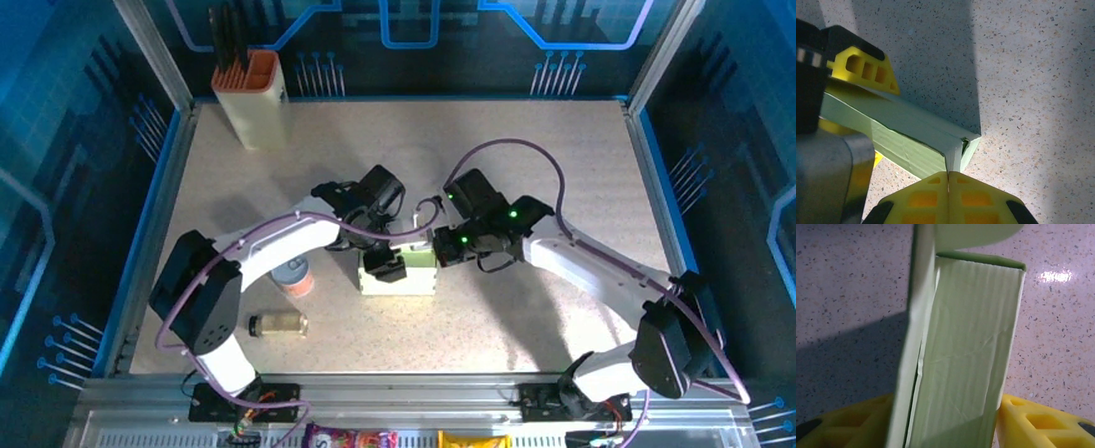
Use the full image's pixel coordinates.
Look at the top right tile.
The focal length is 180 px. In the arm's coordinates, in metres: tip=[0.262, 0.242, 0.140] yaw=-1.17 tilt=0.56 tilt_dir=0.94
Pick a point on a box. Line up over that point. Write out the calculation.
Box: at (903, 135)
Going straight down, the gripper lands at: (980, 145)
Offset right in the image: about -0.030 m
Offset up in the image: about 0.022 m
Image right, in the arm's axes = (cos(yaw), sin(yaw)) = (cos(-1.17), sin(-1.17)) = (0.390, -0.921)
Image up, in the arm's axes = (-sin(yaw), cos(yaw)) = (0.921, 0.390)
Move = offset right * image right + offset up * image up = -0.030 * (0.390, -0.921) + 0.022 * (0.921, 0.390) = (0.009, 0.036) m
Goal = tip + move = (0.262, 0.242) + (0.009, 0.036) = (0.271, 0.278) m
Distance to move = sqrt(0.009^2 + 0.036^2) = 0.037 m
Lined up already (within 0.02 m)? 0.037 >= 0.02, so no
